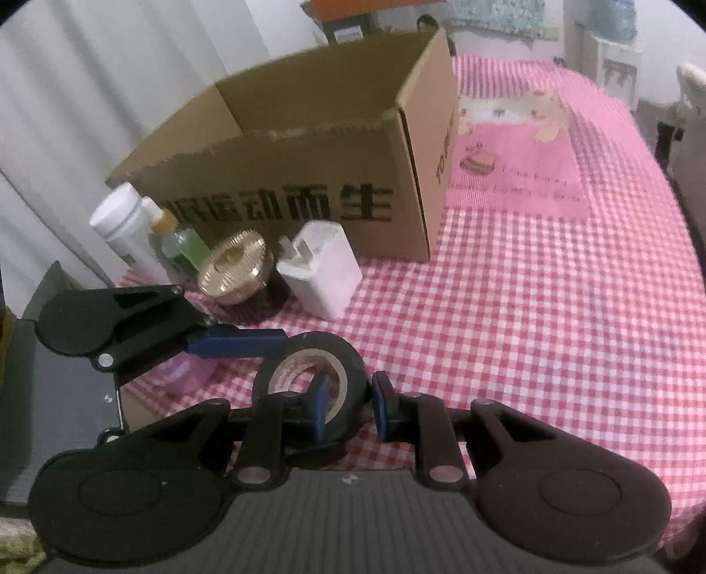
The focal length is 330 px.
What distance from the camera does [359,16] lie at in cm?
78.1

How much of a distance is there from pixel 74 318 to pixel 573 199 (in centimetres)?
34.9

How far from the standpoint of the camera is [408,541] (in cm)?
3.9

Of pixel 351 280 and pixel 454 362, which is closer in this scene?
pixel 454 362

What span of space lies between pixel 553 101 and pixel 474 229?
247 mm

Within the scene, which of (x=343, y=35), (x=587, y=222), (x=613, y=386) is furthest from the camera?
(x=343, y=35)

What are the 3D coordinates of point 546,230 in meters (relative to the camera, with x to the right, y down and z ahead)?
(0.146, -0.051, 0.213)

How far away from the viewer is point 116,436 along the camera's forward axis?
96 millimetres

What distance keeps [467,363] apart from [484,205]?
135 millimetres

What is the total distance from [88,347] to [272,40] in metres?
1.456

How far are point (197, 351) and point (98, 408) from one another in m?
0.069

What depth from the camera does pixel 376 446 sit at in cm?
16.7

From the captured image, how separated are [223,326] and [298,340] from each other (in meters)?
0.046

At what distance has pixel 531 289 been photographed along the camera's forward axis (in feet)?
0.629

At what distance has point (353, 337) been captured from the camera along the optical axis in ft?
0.700

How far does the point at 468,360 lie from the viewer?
181 millimetres

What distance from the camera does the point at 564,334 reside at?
16.8cm

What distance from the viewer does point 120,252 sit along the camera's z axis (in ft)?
0.797

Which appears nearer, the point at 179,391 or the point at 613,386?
the point at 613,386

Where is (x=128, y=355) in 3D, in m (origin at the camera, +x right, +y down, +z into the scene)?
(-0.105, 0.027, 0.126)

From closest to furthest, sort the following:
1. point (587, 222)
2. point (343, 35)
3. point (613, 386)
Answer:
point (613, 386) < point (587, 222) < point (343, 35)

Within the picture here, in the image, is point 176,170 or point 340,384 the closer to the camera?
point 340,384

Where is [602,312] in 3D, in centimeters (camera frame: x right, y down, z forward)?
(16.1, 0.9, 16.5)
